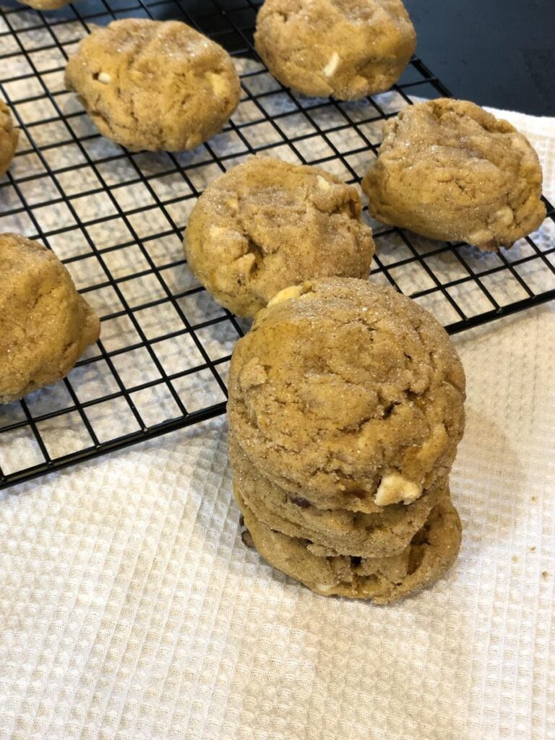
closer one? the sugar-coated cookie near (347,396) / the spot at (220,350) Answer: sugar-coated cookie near (347,396)
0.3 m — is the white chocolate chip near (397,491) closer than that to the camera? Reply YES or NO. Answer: NO
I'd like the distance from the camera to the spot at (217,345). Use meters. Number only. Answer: 0.444
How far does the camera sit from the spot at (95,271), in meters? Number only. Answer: 0.457
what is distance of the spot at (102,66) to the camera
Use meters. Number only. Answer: 0.471
